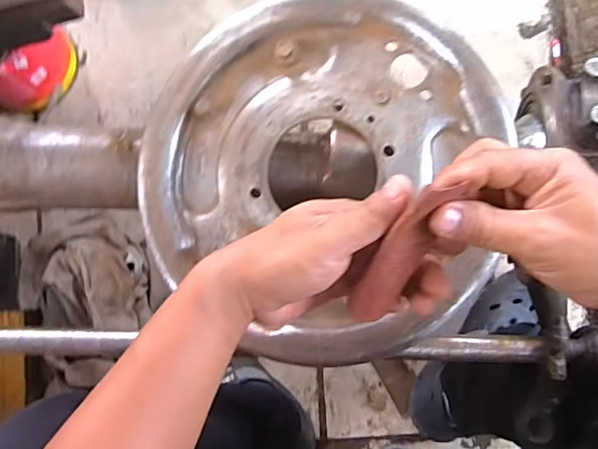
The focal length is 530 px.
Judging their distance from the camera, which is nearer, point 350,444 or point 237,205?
point 237,205

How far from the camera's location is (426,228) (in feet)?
0.98

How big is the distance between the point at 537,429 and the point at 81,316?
553 mm

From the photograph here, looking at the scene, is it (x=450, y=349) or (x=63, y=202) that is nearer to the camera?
(x=450, y=349)

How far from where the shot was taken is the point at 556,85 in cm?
43.4

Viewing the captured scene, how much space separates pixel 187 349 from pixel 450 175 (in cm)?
17.6

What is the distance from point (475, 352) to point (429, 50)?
9.85 inches

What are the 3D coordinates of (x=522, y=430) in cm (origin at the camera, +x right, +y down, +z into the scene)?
(19.4, 17.9, 44.5)

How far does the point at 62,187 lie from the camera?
46.6cm

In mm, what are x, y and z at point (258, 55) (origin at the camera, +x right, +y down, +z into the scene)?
(-34, -144, 460)

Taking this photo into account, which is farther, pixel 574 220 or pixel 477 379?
pixel 477 379

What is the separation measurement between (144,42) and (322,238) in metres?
0.67

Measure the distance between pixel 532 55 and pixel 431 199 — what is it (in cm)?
64.6

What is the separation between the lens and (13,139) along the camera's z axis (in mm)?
474

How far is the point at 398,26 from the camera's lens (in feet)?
1.41

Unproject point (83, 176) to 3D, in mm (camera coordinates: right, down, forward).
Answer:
(-184, -41, 465)

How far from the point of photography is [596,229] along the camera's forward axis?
265 mm

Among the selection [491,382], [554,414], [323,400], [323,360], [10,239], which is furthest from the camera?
[323,400]

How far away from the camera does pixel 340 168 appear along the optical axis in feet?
1.44

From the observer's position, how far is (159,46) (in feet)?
2.76

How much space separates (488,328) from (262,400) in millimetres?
313

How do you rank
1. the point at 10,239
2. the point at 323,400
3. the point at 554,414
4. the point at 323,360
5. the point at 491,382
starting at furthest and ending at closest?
the point at 323,400 > the point at 10,239 > the point at 491,382 > the point at 554,414 > the point at 323,360

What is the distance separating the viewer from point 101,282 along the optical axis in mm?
683
